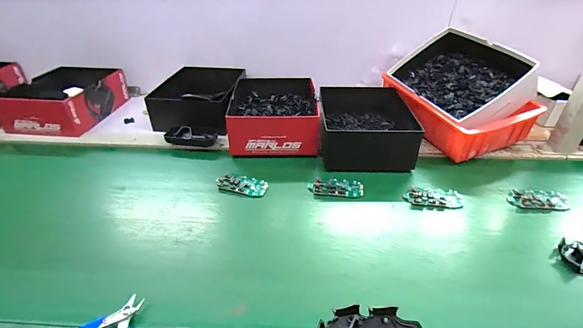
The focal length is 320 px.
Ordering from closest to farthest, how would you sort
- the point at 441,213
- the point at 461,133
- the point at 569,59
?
the point at 441,213 < the point at 461,133 < the point at 569,59

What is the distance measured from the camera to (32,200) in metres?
0.81

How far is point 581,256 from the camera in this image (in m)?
0.46

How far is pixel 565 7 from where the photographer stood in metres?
0.84

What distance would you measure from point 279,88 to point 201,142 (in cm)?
27.1

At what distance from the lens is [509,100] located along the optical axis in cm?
62.2

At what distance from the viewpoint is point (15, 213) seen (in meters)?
0.85

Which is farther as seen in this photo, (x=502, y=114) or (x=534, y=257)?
(x=502, y=114)

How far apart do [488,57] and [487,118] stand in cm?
21.4

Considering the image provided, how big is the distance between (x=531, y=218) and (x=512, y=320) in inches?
8.31

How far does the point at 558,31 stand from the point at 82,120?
1.24m

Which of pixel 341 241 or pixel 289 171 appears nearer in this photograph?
pixel 341 241

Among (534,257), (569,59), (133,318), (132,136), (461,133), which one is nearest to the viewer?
(133,318)

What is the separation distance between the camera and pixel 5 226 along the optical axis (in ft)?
2.70

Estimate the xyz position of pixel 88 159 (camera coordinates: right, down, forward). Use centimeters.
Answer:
(-46.7, -1.1, 74.2)

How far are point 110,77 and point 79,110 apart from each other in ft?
0.50

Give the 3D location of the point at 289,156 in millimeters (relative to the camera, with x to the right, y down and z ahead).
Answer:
(-4, -16, 682)

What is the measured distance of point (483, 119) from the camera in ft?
2.04

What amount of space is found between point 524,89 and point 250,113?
58.0 cm

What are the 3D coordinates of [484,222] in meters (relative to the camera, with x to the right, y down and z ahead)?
(0.318, 0.096, 0.530)

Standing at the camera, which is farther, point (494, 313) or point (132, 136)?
point (132, 136)

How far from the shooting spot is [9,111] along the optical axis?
73.5 centimetres

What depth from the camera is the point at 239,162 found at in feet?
2.21
